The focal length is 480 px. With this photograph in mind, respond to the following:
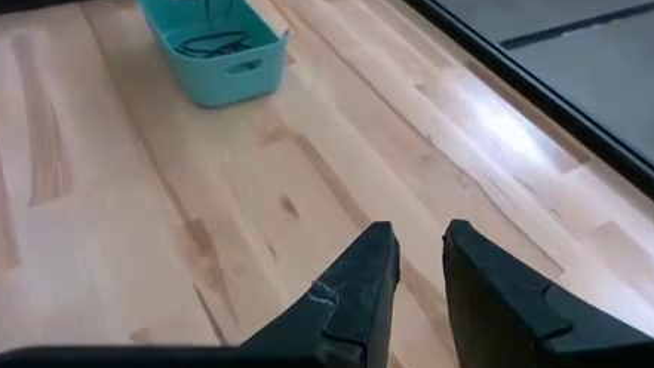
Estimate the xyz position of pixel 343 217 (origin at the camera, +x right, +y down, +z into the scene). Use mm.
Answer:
(14, 25, 368)

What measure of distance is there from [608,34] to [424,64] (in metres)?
2.28

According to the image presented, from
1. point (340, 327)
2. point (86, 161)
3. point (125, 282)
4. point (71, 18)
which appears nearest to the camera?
point (340, 327)

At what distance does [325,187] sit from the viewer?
1.270 feet

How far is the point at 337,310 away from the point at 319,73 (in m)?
0.44

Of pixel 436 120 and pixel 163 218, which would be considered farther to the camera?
pixel 436 120

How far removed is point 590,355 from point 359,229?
1.027ft

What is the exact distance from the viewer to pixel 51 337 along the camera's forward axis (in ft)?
0.99

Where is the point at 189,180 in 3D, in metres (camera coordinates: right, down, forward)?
(-0.105, -0.003, 0.387)

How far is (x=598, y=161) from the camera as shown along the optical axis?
0.42 meters

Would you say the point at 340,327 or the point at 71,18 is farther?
the point at 71,18

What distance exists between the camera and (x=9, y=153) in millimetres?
399

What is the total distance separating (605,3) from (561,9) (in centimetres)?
32.6

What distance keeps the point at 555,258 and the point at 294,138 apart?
233 mm

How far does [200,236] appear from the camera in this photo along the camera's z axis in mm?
352

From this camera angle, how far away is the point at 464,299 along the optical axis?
0.285 ft

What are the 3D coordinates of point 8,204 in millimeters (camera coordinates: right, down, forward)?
(-224, 14, 366)

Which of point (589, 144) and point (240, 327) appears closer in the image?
point (240, 327)

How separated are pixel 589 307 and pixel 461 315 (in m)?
0.03

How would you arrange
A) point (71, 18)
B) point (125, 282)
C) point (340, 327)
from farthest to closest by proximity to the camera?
point (71, 18) > point (125, 282) > point (340, 327)

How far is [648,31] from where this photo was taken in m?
2.30

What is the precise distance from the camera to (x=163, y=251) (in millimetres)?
343

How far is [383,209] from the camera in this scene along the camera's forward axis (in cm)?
37.4
